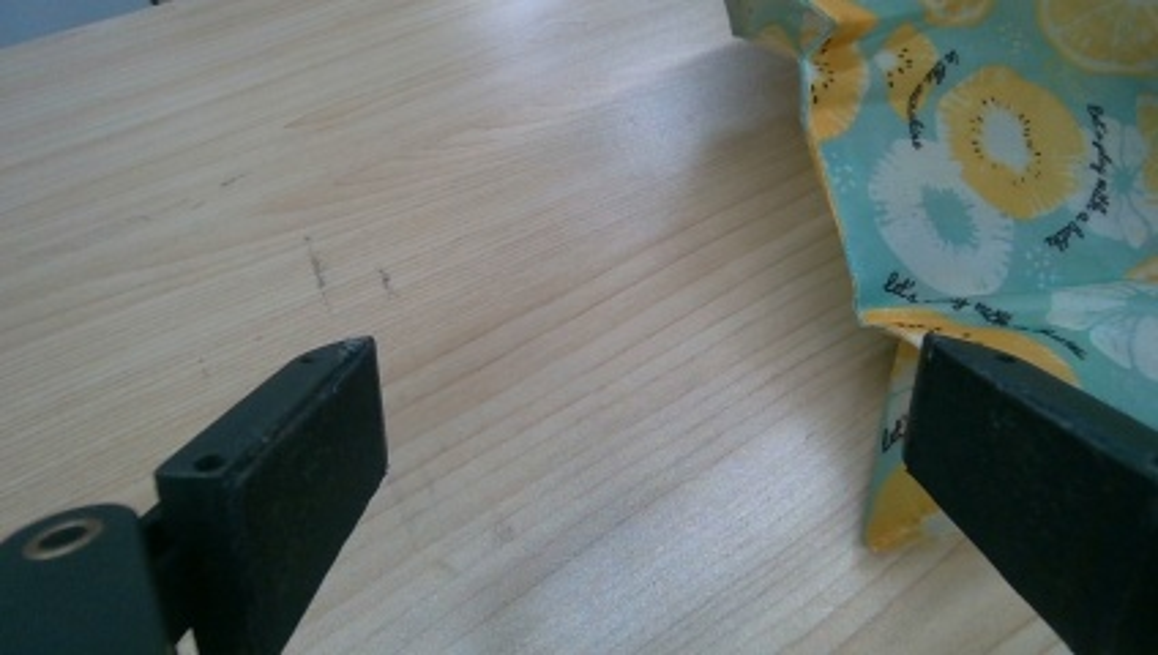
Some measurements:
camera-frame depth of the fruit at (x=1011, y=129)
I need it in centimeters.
roughly 16.1 cm
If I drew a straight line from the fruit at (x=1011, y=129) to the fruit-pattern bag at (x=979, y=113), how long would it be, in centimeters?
roughly 1.1 cm
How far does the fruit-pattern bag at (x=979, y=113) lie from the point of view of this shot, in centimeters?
roughly 16.0 cm
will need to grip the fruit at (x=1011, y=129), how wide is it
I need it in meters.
roughly 0.042 m
